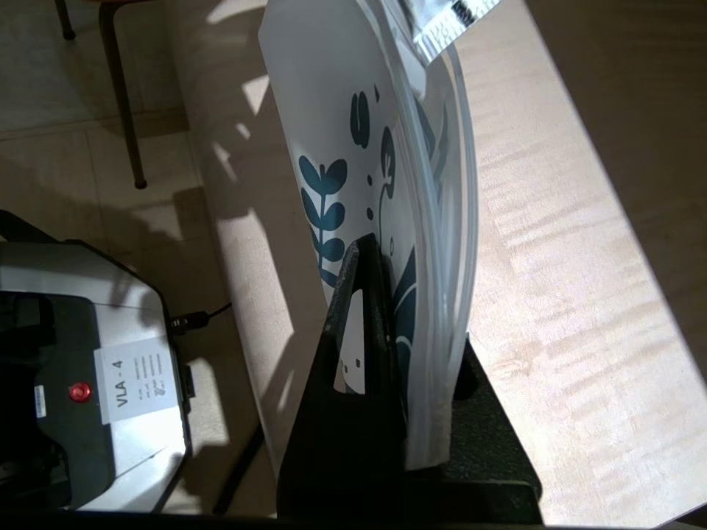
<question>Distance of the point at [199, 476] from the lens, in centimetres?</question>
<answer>It's roughly 84.9 centimetres from the lens.</answer>
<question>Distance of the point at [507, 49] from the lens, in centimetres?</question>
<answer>It's roughly 28.1 centimetres from the lens.</answer>
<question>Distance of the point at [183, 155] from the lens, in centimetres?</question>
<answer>It's roughly 103.9 centimetres from the lens.</answer>
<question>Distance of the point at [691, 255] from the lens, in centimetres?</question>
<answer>It's roughly 26.6 centimetres from the lens.</answer>
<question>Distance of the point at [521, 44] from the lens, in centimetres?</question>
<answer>It's roughly 28.5 centimetres from the lens.</answer>
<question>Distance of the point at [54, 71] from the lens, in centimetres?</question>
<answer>It's roughly 105.7 centimetres from the lens.</answer>
